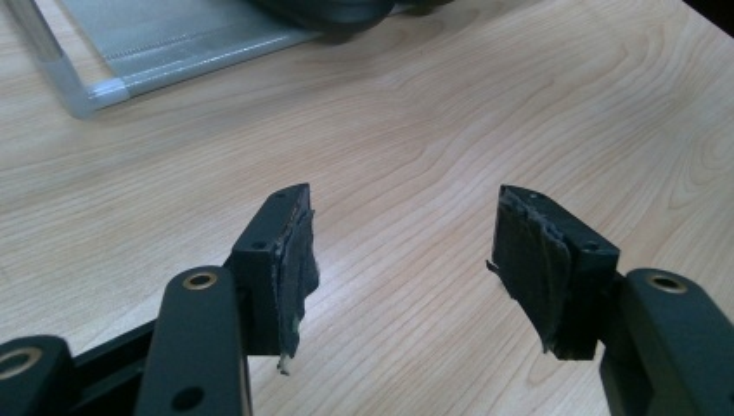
Question: Note to self: check how much farther the spot at pixel [276, 156] is from the camera than the spot at pixel [59, 252]. (Unit: m) Roughly is fine. Answer in JSON.
Answer: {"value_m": 0.05}

Question: Note to self: check how much farther the spot at pixel [80, 158] is from the camera than the spot at pixel [558, 344]. (Unit: m) Roughly is fine. Answer in JSON.
Answer: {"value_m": 0.10}

Question: Kindly provide the distance between the spot at pixel [438, 117] and the spot at pixel [83, 188]. (Unit: m) Roughly is fine. Answer in JSON.
Answer: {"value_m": 0.20}

